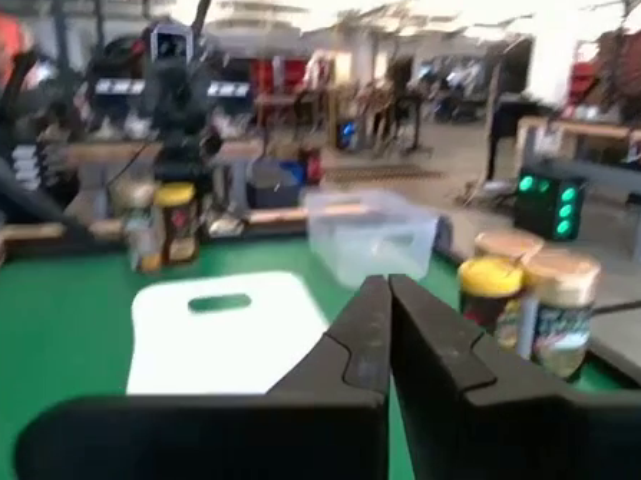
What's the straight-line gap from fingertip to the yellow-lidded spice jar at <488, 274>?
about 28.0 cm

